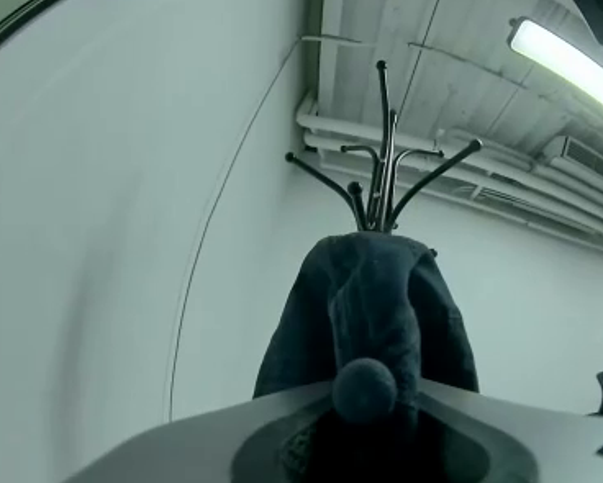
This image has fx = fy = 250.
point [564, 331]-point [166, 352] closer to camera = point [166, 352]
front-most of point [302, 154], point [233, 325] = point [233, 325]
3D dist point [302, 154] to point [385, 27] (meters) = 1.15
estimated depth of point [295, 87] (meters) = 1.50
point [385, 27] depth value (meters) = 1.17
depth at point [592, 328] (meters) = 1.20
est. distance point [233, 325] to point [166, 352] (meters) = 0.57
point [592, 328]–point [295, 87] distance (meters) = 3.27
